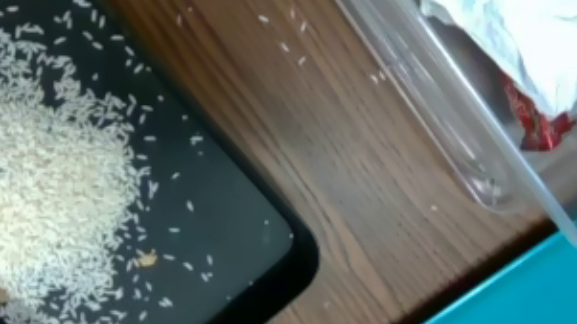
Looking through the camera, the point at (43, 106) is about 35 cm away.
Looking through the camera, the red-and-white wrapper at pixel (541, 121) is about 33 cm away.
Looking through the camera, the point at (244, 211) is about 37 cm away.
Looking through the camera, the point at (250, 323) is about 37 cm away.
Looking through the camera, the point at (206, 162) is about 36 cm away.
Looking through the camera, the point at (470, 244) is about 39 cm away.
